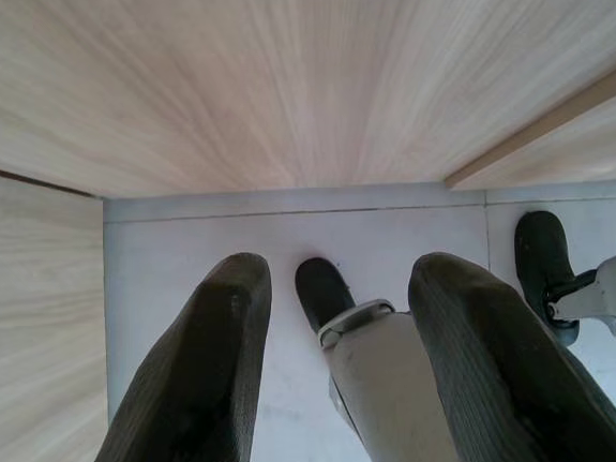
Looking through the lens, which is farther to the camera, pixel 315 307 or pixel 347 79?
pixel 315 307

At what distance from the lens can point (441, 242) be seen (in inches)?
25.71

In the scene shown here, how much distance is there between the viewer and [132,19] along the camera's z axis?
0.186 m

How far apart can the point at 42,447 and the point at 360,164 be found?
486mm

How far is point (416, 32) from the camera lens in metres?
0.205

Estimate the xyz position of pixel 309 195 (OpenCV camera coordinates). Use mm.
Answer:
(2, -53, 658)

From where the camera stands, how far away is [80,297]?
580 millimetres

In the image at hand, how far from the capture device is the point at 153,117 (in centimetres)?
30.7

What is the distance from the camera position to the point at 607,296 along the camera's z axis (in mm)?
501

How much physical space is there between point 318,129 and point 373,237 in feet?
1.074

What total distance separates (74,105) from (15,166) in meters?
0.207

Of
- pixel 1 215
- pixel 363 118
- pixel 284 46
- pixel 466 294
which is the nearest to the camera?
pixel 466 294

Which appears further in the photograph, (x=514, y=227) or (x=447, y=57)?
(x=514, y=227)

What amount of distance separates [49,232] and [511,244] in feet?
2.070

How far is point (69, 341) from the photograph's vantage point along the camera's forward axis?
553 mm

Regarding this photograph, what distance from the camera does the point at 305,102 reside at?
0.961ft

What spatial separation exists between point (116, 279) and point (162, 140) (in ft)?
1.248

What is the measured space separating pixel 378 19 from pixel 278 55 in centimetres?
5.6

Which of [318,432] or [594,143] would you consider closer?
[594,143]

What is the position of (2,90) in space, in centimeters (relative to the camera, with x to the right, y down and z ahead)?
(-17.7, -8.2, 25.4)

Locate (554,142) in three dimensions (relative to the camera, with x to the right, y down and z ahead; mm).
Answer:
(210, -76, 367)

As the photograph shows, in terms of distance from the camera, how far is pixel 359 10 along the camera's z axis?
0.609ft

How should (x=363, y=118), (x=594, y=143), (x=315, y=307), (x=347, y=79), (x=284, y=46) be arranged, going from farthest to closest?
(x=315, y=307) > (x=594, y=143) > (x=363, y=118) > (x=347, y=79) > (x=284, y=46)
